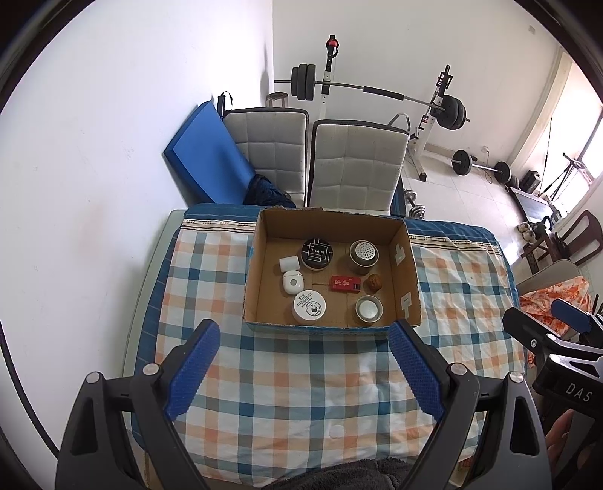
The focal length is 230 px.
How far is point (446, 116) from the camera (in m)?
1.431
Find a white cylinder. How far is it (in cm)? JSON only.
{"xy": [287, 262], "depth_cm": 52.4}
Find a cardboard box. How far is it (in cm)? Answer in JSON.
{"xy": [281, 230], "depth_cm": 56.3}
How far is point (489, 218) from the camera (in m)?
1.722
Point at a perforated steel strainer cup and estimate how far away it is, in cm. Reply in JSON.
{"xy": [363, 252], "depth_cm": 51.3}
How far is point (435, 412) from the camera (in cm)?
6.0
